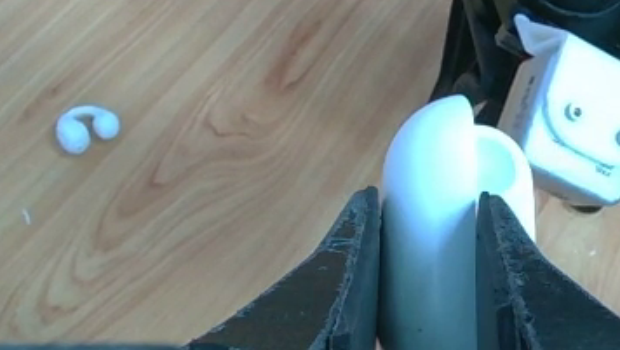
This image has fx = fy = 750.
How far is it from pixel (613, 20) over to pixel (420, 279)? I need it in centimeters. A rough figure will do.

19

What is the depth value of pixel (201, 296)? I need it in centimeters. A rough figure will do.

38

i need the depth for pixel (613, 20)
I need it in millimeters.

279

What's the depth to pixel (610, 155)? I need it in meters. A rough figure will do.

0.22

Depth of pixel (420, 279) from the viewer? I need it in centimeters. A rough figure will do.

14

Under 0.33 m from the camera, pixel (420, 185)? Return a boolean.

true

